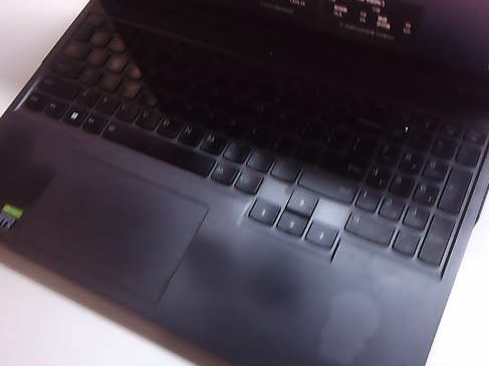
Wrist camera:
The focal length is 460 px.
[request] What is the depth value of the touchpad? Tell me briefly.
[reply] About 31.7 cm.
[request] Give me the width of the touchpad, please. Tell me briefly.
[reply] Around 8.0 cm, I'd say.
